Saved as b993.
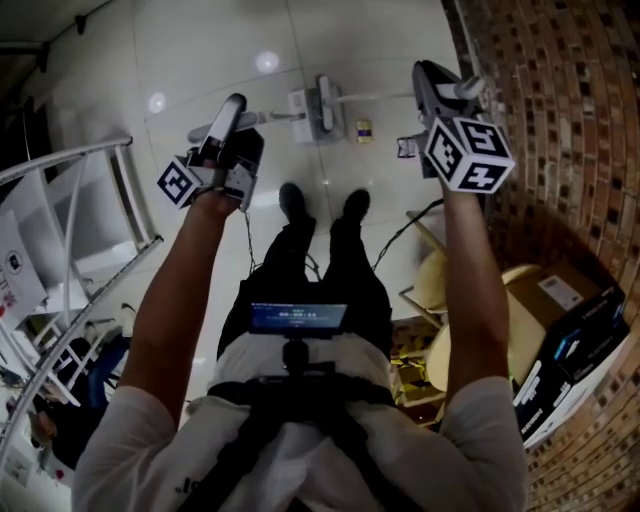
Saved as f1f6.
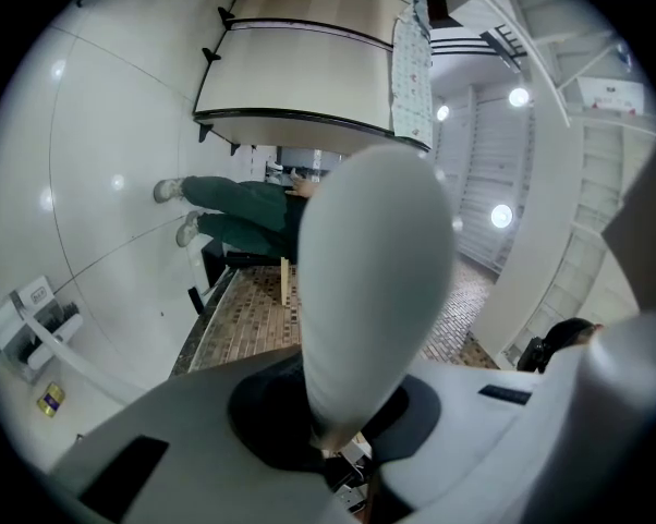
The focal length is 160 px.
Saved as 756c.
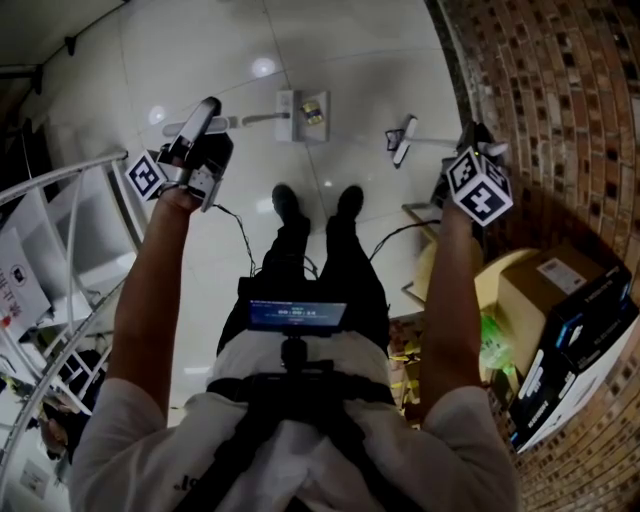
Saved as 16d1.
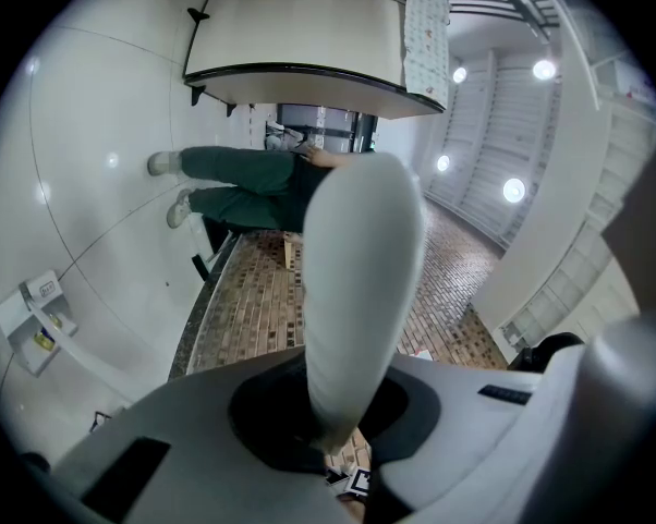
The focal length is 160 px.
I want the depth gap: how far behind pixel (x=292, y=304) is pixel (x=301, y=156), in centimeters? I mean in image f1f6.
318.2 cm.
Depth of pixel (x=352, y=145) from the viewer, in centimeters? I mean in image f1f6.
130.2 cm.
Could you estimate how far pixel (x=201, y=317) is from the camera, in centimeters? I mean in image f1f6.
107.9 cm.
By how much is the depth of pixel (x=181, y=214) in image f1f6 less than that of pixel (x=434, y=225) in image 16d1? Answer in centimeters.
196.2 cm.
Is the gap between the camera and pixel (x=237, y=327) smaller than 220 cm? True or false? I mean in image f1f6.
True.
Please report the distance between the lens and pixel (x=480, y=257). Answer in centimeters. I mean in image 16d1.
208.6 cm.
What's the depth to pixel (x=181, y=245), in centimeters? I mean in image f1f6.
86.0 cm.
